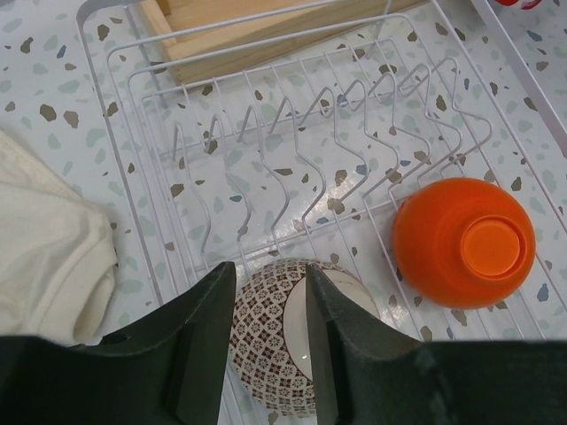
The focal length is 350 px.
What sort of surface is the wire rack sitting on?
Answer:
It is sitting on a pale surface covered in dark speckles.
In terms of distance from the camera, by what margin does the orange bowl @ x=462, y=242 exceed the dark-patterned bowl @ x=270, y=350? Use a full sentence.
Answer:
The additional distance from the camera to the orange bowl @ x=462, y=242, beyond the dark-patterned bowl @ x=270, y=350, is 0.037m.
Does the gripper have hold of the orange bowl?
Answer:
no
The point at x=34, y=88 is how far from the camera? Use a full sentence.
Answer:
Seen from the camera, the point at x=34, y=88 lies at a depth of 0.335m.
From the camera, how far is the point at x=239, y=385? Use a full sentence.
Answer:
The photo places the point at x=239, y=385 at a depth of 0.285m.
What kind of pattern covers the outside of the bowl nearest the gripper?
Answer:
small, repeating light and dark markings
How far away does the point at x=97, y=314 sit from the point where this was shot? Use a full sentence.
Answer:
The distance between the camera and the point at x=97, y=314 comes out to 0.276m.
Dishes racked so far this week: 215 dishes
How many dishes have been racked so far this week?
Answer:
215 dishes
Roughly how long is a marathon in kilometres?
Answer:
about 42 kilometres
